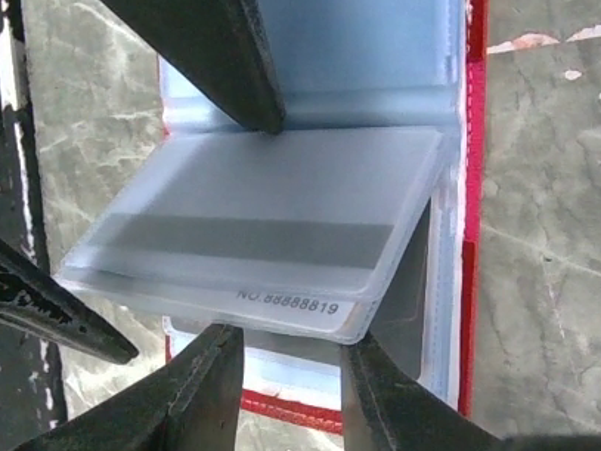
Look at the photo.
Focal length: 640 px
- Distance of the surface at (245, 102) from the lens? (in mm) Answer in JSON.
- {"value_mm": 166}
- Find out if the surface at (260, 93) is farther than 400mm from the camera
Answer in JSON.
- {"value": false}
- Less than 100mm between the lens and the surface at (532, 249)? Answer in JSON.
- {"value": false}
- From this vantage point, how far off is the surface at (145, 255)? (in mm) Answer in JSON.
- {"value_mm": 157}
- Need depth of the surface at (395, 170) from the camera. (in mm) Answer in JSON.
- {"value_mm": 148}
- Tell me if the surface at (42, 363) is beyond 440mm from the camera. Answer in JSON.
- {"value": false}
- What's the camera depth reading for the surface at (507, 265)? (in mm) Answer in JSON.
- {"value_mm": 157}
